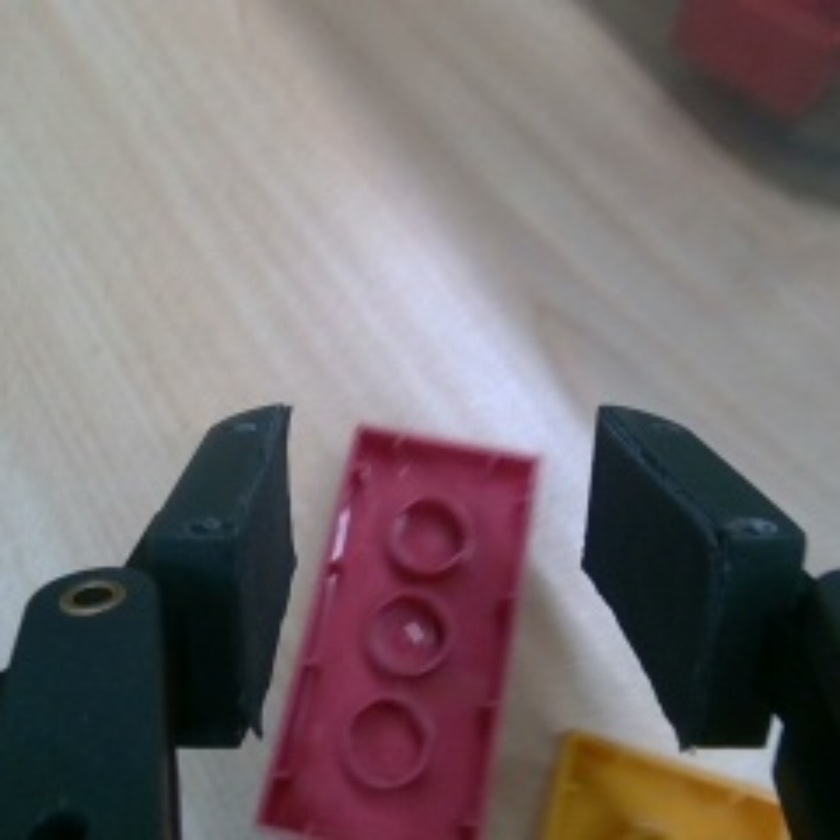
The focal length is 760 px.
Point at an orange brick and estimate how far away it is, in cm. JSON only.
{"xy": [659, 792], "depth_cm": 11.7}
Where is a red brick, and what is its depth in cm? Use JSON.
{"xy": [404, 638], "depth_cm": 12.0}
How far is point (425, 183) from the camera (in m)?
0.167
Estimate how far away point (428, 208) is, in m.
0.164
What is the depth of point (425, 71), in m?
0.180
